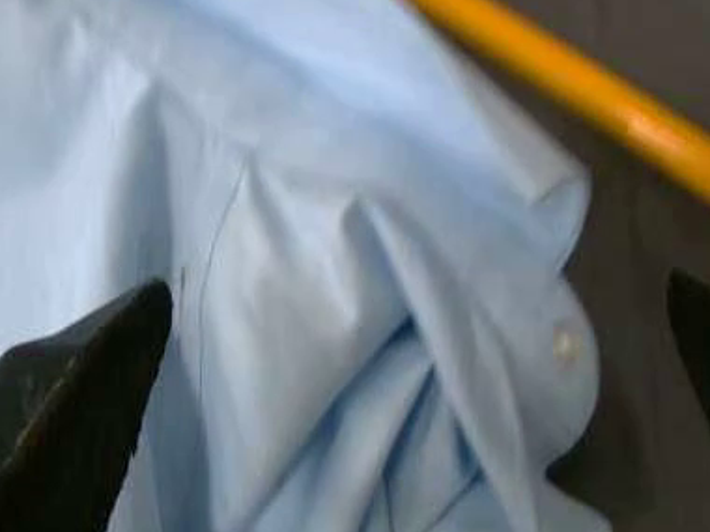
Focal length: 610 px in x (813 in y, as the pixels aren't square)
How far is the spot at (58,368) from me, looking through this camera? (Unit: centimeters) 9.0cm.
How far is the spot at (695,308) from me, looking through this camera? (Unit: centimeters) 11.1cm.
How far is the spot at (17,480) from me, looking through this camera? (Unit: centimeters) 7.5cm.
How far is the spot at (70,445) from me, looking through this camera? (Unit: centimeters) 8.7cm.
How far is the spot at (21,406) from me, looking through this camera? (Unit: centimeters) 8.4cm.
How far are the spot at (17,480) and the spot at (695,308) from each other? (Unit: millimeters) 112mm.
